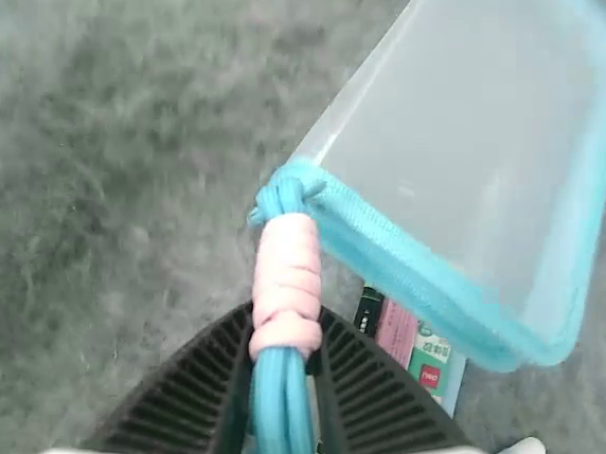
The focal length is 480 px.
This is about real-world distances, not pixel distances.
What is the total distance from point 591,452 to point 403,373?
0.649 ft

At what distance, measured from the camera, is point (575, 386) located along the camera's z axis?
0.774 ft

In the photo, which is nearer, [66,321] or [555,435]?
[66,321]

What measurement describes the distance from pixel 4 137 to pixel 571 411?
0.966 ft

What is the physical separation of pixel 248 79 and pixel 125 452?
19.3 centimetres

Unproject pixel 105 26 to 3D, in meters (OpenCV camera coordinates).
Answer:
(-0.092, -0.093, 0.230)

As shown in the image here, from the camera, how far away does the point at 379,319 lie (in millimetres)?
216

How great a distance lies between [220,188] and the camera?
0.224 m

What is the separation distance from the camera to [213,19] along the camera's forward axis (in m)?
0.240

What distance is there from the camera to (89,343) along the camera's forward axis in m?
0.203

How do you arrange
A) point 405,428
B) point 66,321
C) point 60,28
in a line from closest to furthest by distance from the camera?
point 405,428 < point 66,321 < point 60,28

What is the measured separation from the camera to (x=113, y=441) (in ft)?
0.259

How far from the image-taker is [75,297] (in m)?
0.206

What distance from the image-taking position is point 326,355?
0.346 feet

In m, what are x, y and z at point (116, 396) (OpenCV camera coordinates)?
(-0.077, 0.070, 0.201)

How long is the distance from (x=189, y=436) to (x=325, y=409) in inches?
1.02

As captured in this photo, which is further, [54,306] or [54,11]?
[54,11]
